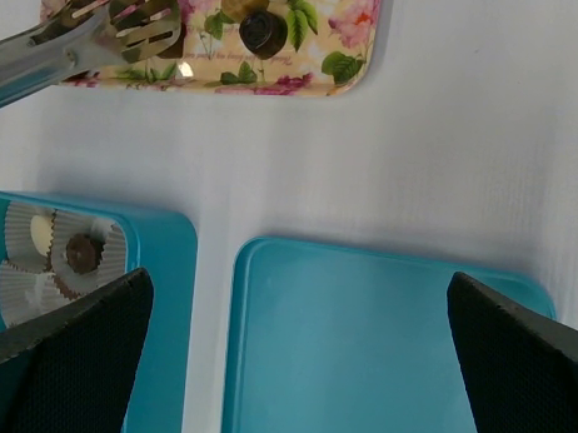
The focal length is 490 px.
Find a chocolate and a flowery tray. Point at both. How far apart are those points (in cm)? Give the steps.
Chocolate: at (264, 31), depth ~ 28.9 cm
Flowery tray: at (334, 9), depth ~ 28.3 cm
Difference across the image ~ 4.2 cm
Depth difference = 28.9 - 28.3 = 0.6 cm
Straight-line distance = sqrt(difference across the image**2 + depth difference**2) = sqrt(4.2**2 + 0.6**2) = 4.2 cm
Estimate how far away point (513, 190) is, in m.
0.242
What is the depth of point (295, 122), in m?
0.300
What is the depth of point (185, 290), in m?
0.335
